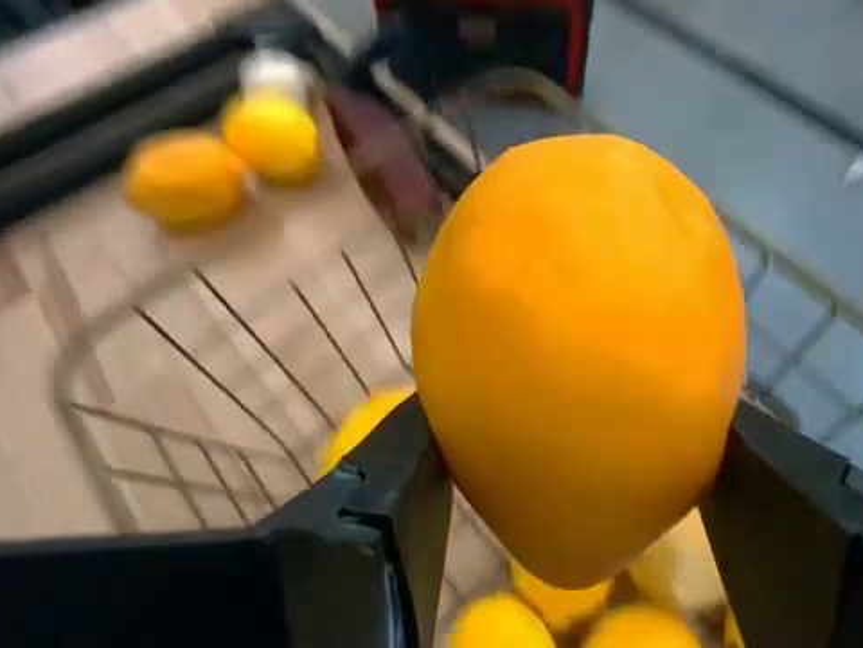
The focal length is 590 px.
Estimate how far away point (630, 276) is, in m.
0.078
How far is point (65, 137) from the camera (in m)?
0.430
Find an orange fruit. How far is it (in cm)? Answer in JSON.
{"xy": [579, 351], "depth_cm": 7.7}
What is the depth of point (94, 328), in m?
0.348
